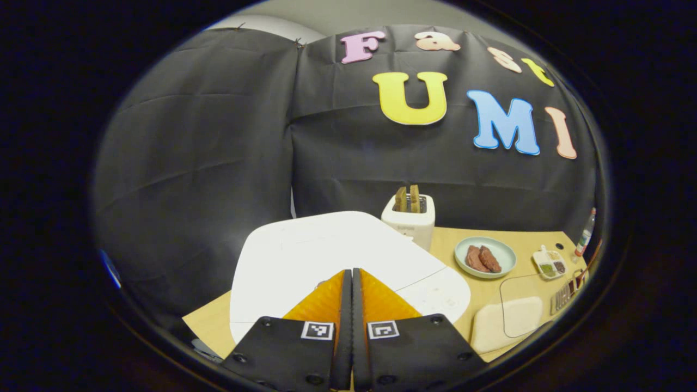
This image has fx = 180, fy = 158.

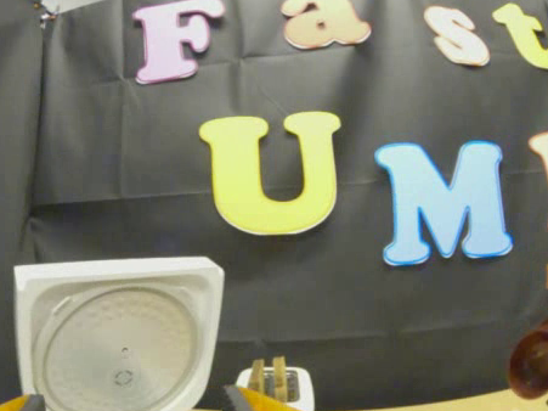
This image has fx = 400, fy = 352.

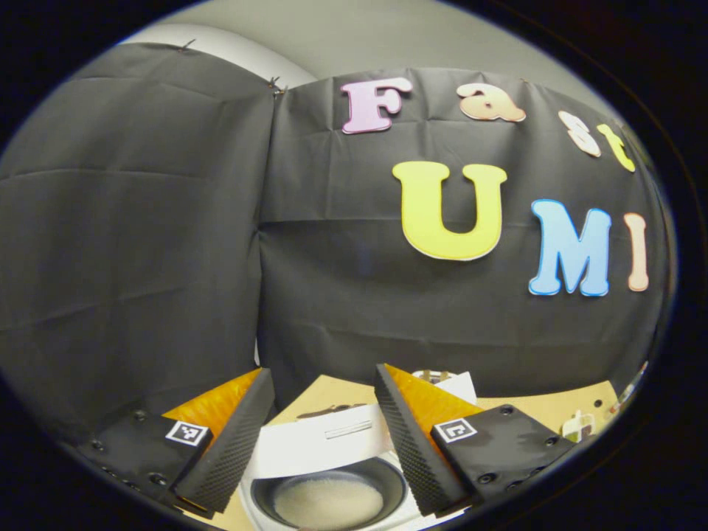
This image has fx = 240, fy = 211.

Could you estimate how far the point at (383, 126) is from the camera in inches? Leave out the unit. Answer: 28.4
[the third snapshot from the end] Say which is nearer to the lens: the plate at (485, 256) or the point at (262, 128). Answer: plate at (485, 256)
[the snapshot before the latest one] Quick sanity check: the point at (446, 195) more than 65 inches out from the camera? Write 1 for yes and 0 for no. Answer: 0
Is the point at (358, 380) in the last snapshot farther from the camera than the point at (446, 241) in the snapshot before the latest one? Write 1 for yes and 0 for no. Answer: 0
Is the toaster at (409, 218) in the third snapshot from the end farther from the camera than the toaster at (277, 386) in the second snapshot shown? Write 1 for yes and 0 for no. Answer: 0
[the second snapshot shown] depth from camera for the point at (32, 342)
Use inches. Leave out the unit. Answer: 12.8
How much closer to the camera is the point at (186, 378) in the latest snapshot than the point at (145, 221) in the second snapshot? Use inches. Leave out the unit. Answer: 15.0
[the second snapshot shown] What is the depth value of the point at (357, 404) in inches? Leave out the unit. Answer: 33.9
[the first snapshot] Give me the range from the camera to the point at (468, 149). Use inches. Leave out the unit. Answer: 22.5
